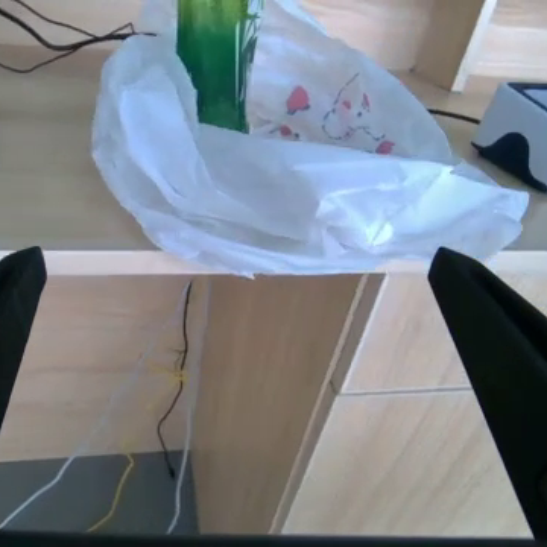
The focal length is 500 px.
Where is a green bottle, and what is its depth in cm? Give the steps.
Position in the image: (207, 25)
Endpoints: (179, 56), (251, 66)
Apparent size = √((251 − 179)² + (66 − 56)²) = 73 px
Actual size ≈ 5.4 cm
Depth = focal length × actual size ÷ apparent size = 500 × 5.4 ÷ 73 = 37.0 cm
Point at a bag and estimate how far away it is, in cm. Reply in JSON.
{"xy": [335, 116], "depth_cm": 44.0}
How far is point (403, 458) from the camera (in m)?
0.488
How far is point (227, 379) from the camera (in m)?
0.770
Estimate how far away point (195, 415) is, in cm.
102.2
